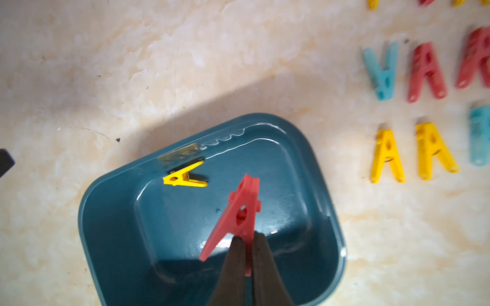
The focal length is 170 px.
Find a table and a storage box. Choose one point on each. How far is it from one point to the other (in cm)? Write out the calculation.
Table: at (132, 66), depth ≈ 23.8 cm
Storage box: at (106, 238), depth ≈ 19.2 cm
Gap across the image ≈ 20.2 cm
Depth gap = 23.8 − 19.2 = 4.6 cm
Distance = √(gap across the image² + depth gap²) = √(20.2² + 4.6²) = 20.7 cm
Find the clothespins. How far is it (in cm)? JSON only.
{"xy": [427, 71], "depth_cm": 17.7}
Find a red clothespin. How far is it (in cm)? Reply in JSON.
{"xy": [238, 209], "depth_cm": 8.9}
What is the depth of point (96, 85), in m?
0.25
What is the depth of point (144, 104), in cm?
23.6
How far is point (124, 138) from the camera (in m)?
0.24
